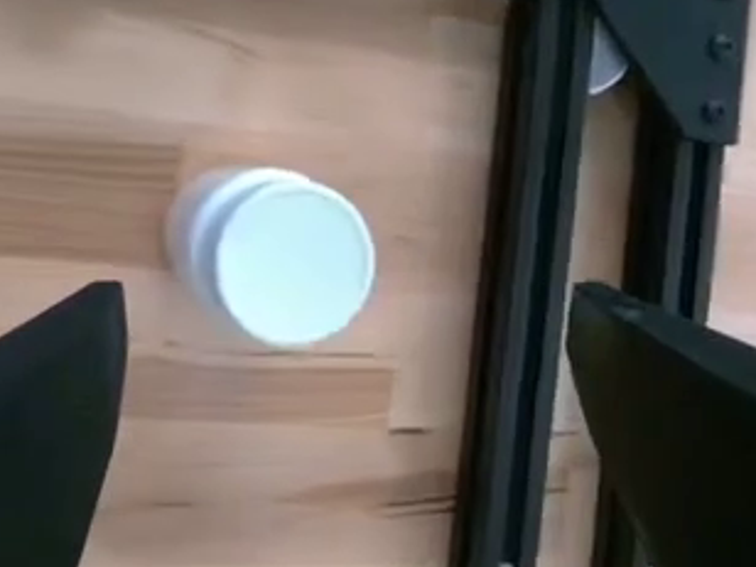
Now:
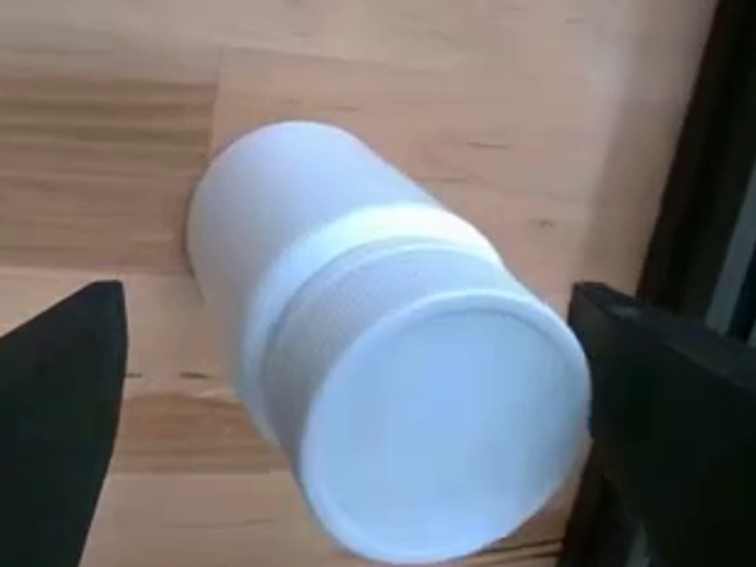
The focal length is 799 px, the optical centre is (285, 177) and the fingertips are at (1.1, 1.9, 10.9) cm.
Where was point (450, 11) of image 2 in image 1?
[324, 101]
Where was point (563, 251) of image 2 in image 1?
[422, 258]
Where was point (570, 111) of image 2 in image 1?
[411, 163]
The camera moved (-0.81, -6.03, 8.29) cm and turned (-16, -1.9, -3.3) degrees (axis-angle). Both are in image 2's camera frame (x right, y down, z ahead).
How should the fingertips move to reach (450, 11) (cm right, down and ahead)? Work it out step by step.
Same point in image 1: (324, 101)
Lens distortion: small
With the camera's turn undone = (324, 101) rotated by (16, 1.9, 3.3) degrees = (366, -134)
Parallax in y = -134 - 11 = -145 px
Pixels from centre = -134 - 177 = -311 px
Depth = (focal length * move down - pixels from centre * move ahead) / parallax = (799 * (-6.03) - (-311) * 8.29) / (-145) = (-4817.97 - (-2578.19)) / (-145) = -2239.78 / (-145) = 15.4 cm
Right of the camera = (x - centre x) * depth / focal length = (450 - 285) * 15.4 / 799 = 3.2 cm
Down from the camera = (y - centre y) * depth / focal length = (11 - 177) * 15.4 / 799 = -3.2 cm
Offset = (right, down, depth) - fingertips = (3.2, -3.2, 15.4) - (1.1, 1.9, 10.9) = (2.1, -5.1, 4.5) cm
Between the fingers? no
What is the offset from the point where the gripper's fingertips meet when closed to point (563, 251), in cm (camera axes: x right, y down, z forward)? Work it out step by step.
Same point in image 1: (422, 258)
Lens distortion: small
With the camera's turn undone = (422, 258) rotated by (16, 1.9, 3.3) degrees = (453, 42)
Parallax in y = 42 - 251 = -209 px
Pixels from centre = 42 - 177 = -135 px
Depth = (focal length * move down - pixels from centre * move ahead) / parallax = (799 * (-6.03) - (-135) * 8.29) / (-209) = (-4817.97 - (-1119.15)) / (-209) = -3698.82 / (-209) = 17.7 cm
Right of the camera = (x - centre x) * depth / focal length = (563 - 285) * 17.7 / 799 = 6.2 cm
Down from the camera = (y - centre y) * depth / focal length = (251 - 177) * 17.7 / 799 = 1.6 cm
Offset = (right, down, depth) - fingertips = (6.2, 1.6, 17.7) - (1.1, 1.9, 10.9) = (5.1, -0.3, 6.8) cm
Between the fingers? no
